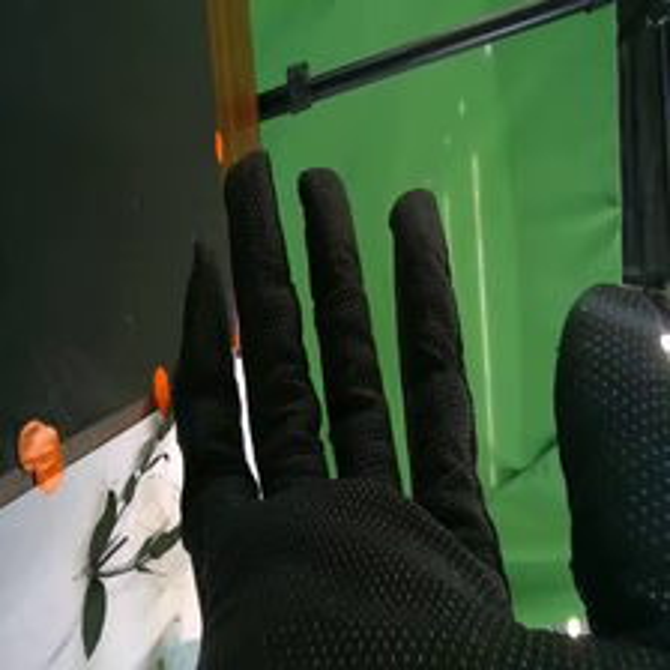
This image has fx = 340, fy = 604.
As for the spot at pixel (474, 252) and the spot at pixel (64, 369), the farther away is the spot at pixel (474, 252).
Between the leafy sprig near (94, 614) and the spot at pixel (542, 204), the one that comes first in depth is the leafy sprig near (94, 614).
Measured from the camera, the spot at pixel (61, 468) is 16.0 centimetres away.
Between the leafy sprig near (94, 614) and the spot at pixel (61, 468), the distance is 4.6 centimetres.
